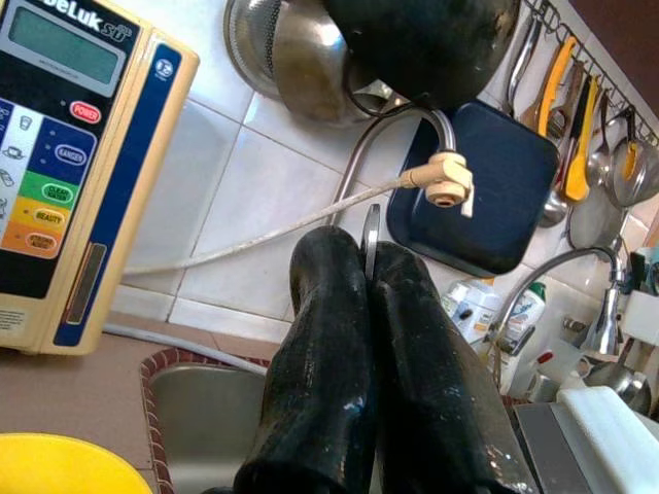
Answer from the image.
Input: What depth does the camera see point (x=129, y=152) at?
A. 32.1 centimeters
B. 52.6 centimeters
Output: A.
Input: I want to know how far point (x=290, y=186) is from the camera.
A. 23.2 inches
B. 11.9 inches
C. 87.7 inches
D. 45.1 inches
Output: A.
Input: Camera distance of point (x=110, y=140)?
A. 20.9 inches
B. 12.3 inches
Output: B.
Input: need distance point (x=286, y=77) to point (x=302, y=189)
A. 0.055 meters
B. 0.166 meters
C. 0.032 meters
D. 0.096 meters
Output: B.
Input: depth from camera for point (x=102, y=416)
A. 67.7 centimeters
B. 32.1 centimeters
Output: B.
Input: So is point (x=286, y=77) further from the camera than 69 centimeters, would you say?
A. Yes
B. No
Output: B.
